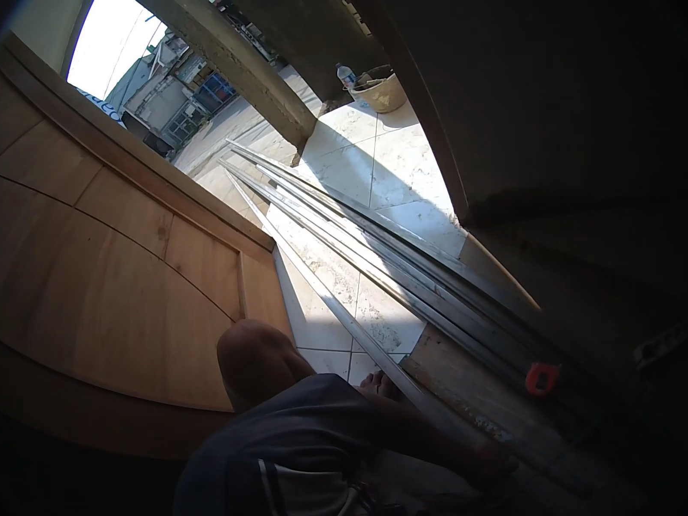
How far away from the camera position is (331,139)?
1.43 metres

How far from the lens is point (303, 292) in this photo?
967 millimetres

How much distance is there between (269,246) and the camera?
3.760ft

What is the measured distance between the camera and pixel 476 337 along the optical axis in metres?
0.56

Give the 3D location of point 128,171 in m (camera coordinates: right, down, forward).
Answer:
(-0.636, -0.257, 0.554)

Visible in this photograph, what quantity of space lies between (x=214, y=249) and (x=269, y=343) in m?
0.51

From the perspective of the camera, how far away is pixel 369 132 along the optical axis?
1.26 metres

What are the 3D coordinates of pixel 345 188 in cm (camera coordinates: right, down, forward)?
(0.5, -30.9, 114.6)

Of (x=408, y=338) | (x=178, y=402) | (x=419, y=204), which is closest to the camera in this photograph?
(x=178, y=402)

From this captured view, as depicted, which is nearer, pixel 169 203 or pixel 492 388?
pixel 492 388

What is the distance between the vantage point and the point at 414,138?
1071mm

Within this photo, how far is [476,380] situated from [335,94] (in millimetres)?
2171

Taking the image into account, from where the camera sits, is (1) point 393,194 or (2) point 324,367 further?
(1) point 393,194

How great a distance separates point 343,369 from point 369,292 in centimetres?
24.8

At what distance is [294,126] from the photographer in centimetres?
152.7

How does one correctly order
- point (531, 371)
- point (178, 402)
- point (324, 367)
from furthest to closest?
point (324, 367)
point (531, 371)
point (178, 402)

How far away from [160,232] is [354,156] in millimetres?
953

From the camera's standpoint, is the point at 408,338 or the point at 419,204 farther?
the point at 419,204

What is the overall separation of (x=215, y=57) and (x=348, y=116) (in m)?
0.91

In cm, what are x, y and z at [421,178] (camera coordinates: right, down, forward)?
(29.3, -30.1, 94.1)

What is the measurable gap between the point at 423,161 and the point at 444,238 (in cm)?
40.4

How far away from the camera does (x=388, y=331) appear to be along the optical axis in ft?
2.37

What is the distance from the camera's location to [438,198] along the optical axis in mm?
836
